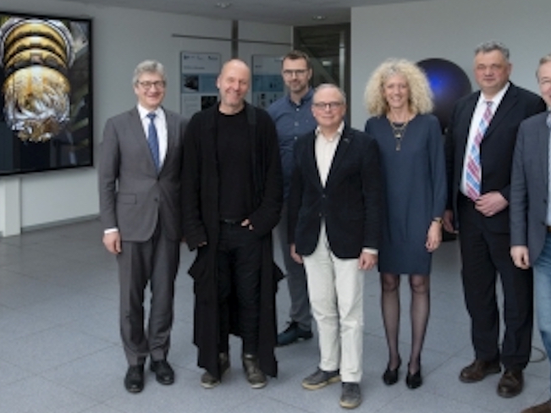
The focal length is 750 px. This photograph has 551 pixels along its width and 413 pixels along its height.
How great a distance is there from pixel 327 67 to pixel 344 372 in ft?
28.2

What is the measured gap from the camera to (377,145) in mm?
3424

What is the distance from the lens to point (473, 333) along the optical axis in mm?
3861

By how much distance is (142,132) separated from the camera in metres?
3.57

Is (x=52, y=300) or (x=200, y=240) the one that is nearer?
(x=200, y=240)

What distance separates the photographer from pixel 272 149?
3.56 meters

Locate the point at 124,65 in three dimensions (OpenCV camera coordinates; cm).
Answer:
(-183, -172, 906)

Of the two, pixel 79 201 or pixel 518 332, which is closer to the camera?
pixel 518 332

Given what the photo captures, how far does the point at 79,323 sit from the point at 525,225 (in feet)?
9.35

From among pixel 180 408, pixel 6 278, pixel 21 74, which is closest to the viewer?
pixel 180 408

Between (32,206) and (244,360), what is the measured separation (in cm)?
515

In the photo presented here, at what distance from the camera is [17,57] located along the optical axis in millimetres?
7586

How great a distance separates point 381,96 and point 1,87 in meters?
5.12

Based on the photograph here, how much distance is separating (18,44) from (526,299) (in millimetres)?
5894

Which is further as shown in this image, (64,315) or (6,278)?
(6,278)

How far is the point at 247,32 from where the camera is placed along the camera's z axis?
10875mm

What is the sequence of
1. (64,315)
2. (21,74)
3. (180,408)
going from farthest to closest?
1. (21,74)
2. (64,315)
3. (180,408)

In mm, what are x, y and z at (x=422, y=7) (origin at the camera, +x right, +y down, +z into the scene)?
(1685, -2287, 8746)

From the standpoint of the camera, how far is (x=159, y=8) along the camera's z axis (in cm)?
907

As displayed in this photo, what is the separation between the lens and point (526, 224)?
3275 millimetres

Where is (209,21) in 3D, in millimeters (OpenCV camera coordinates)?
(-900, -2517, 10205)

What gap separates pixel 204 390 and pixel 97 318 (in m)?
1.49

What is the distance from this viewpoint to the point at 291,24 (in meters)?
11.5
